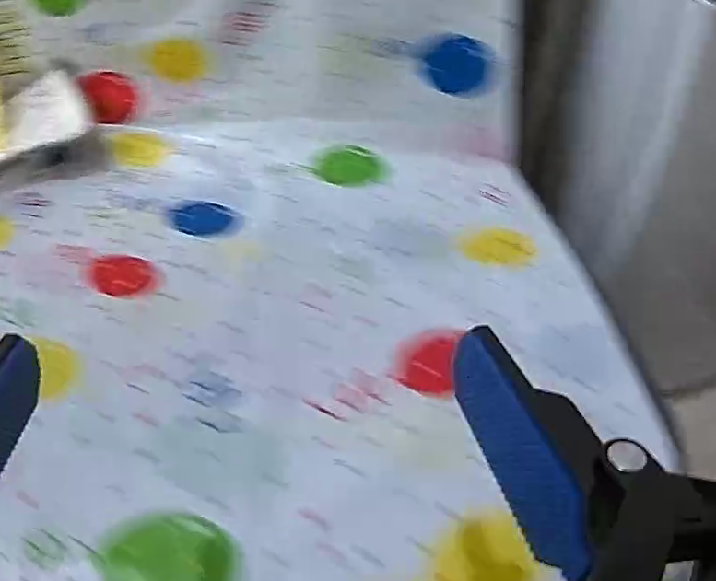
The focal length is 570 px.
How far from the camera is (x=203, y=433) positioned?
235 millimetres

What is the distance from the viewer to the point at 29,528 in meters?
0.18

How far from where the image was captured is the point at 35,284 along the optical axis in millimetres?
275

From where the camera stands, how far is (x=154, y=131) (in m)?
0.40

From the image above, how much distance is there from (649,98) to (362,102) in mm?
291

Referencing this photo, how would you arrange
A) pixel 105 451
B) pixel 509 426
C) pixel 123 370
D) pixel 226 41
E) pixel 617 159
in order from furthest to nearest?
pixel 617 159
pixel 226 41
pixel 123 370
pixel 105 451
pixel 509 426

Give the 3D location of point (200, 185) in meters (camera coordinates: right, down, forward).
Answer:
(-0.107, -0.071, 0.371)

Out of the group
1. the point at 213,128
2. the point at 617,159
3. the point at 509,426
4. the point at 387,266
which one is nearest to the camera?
the point at 509,426

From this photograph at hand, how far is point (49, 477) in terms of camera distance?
20.2 cm

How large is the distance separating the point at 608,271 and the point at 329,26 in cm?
39.4

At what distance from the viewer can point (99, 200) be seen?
342mm

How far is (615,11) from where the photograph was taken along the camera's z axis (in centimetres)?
49.5

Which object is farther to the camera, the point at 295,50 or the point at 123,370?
the point at 295,50

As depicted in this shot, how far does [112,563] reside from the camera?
185 mm

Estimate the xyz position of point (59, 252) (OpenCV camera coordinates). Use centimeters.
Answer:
(-17.2, -1.8, 29.7)

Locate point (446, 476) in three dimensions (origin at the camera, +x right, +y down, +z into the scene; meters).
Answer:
(0.039, 0.079, 0.231)

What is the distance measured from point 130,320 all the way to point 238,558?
0.14 metres

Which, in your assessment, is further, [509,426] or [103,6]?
[103,6]

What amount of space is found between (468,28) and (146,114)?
25.2 cm

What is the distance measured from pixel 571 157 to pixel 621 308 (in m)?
0.18

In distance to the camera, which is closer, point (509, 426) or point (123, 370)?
point (509, 426)

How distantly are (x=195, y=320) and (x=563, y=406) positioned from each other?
0.730 feet

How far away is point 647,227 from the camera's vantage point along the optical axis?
531mm
